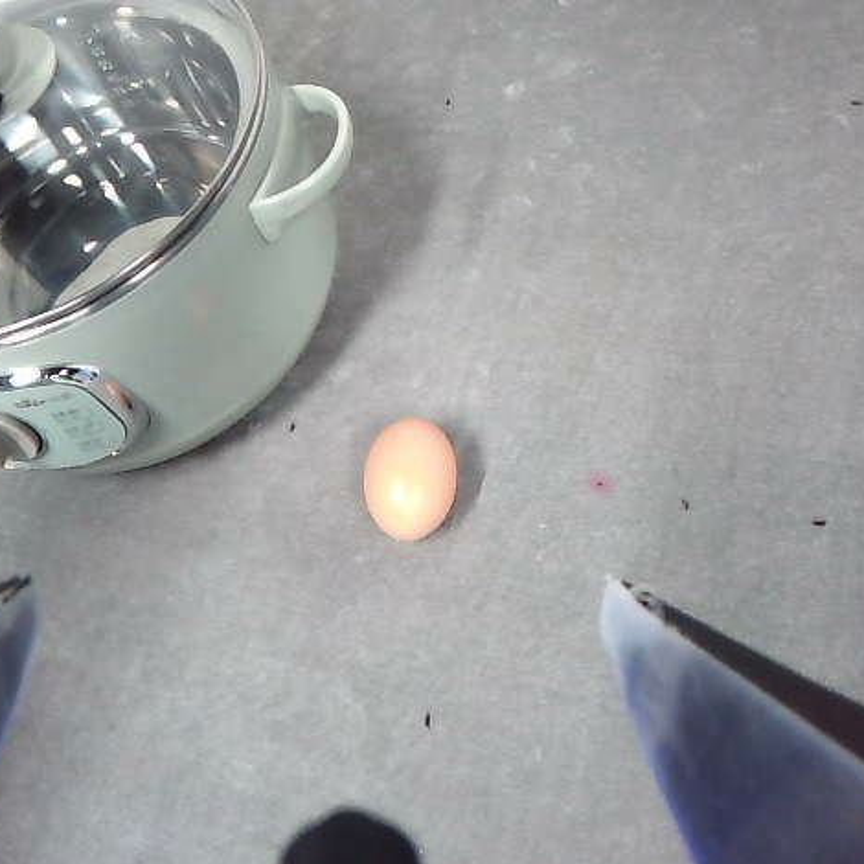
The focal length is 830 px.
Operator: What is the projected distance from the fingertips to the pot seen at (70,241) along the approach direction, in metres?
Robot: 0.375
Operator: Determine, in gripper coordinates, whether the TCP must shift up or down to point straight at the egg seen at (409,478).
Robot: down
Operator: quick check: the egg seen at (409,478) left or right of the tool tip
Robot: right
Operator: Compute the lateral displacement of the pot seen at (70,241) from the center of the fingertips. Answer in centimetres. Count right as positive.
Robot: -15.5
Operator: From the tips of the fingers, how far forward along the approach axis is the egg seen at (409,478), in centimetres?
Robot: 22.2
